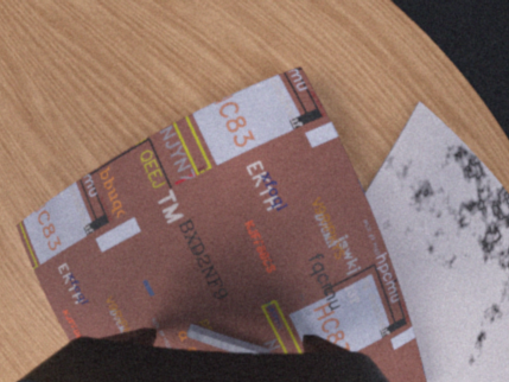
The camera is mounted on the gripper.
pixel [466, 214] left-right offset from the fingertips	right by 14.4 cm
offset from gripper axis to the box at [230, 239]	right by 0.2 cm, up by 4.7 cm
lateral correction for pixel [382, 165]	right by 8.2 cm
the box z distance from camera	13.1 cm
